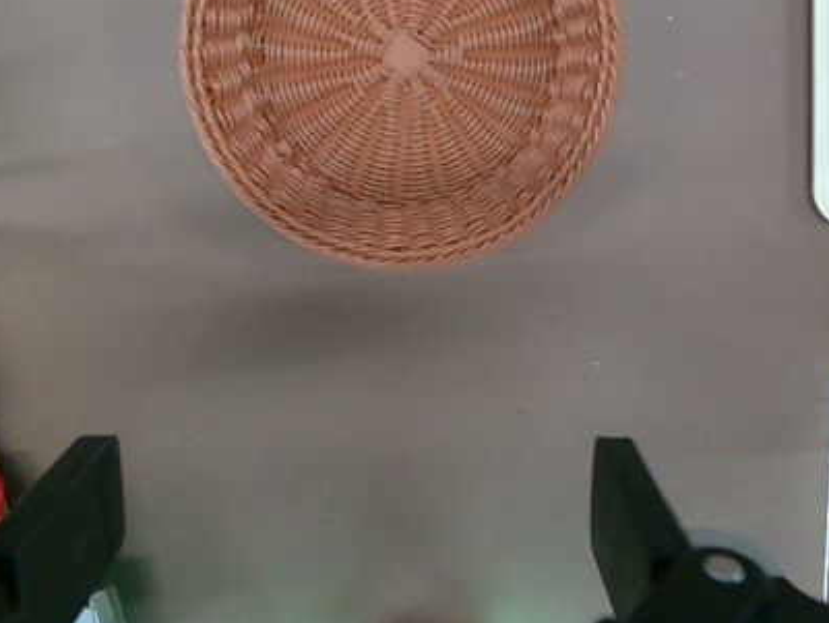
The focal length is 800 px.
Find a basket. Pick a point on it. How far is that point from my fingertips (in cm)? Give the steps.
Where the fingertips would meet: at (363, 450), depth ≈ 16.3 cm
Basket: at (402, 21), depth ≈ 57.6 cm
Ahead = object depth - fingertip depth = 57.6 - 16.3 = 41.3 cm
Right of the fingertips ≈ -0.3 cm
Down from the fingertips ≈ -17.5 cm
Straight-line distance = sqrt(ahead^2 + right^2 + down^2) = sqrt(41.3^2 + (-0.3)^2 + (-17.5)^2) = 44.9 cm
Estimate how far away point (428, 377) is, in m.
0.647
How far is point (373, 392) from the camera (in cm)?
64.9
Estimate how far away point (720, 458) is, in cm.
66.6
